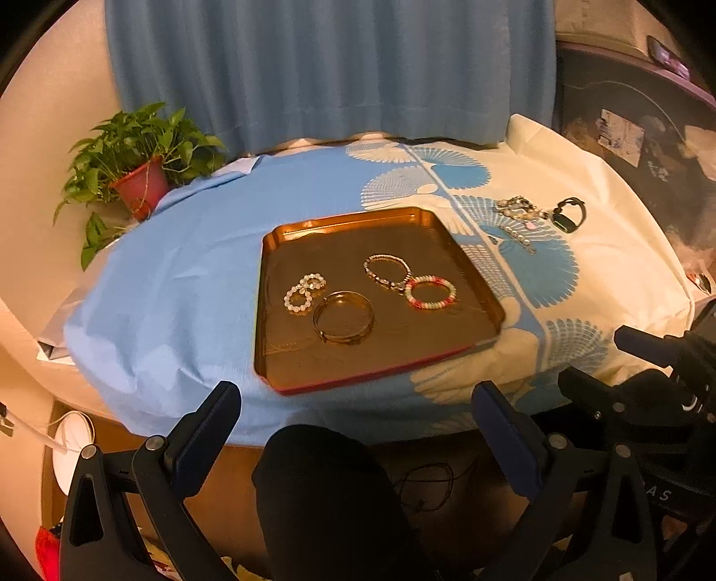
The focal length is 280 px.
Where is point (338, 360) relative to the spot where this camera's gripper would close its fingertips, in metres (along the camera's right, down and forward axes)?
(-0.016, 0.020, 0.130)

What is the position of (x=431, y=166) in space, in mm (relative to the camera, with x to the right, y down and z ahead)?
(171, -313, 557)

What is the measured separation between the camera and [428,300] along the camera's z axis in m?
0.298

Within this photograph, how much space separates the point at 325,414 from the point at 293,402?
0.046 m

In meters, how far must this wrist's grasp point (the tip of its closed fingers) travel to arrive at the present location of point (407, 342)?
0.145

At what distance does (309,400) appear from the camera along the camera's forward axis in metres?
0.261

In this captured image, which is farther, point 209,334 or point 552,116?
point 552,116

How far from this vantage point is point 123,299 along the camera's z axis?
1.044 ft

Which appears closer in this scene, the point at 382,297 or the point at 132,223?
the point at 382,297

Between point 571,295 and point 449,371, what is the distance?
21.3cm

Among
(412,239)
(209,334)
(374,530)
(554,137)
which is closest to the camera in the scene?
(374,530)

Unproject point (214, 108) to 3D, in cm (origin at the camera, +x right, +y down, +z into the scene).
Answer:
(-37.3, -51.4, 51.9)

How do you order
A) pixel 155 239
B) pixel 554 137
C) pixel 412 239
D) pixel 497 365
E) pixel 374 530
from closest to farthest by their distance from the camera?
pixel 374 530 < pixel 497 365 < pixel 412 239 < pixel 155 239 < pixel 554 137

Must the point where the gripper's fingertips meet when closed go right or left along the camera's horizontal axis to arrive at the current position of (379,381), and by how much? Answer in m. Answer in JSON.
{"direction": "right", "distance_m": 0.022}

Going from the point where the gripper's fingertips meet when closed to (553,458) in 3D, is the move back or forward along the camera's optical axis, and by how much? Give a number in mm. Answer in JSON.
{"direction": "back", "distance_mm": 77}

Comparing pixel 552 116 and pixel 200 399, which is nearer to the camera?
pixel 200 399

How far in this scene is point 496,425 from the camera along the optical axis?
8.0 centimetres

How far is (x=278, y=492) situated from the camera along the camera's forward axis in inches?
7.43

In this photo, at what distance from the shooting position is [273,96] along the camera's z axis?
56.0cm

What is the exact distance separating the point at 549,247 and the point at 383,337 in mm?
313

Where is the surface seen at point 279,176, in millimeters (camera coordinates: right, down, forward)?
(-179, -294, 574)

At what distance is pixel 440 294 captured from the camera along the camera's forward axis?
0.302 m

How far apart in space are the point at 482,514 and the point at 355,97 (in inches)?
45.85

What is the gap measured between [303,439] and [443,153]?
698 millimetres

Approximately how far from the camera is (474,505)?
53.1 centimetres

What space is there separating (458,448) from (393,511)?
1.861 ft

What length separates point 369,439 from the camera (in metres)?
0.366
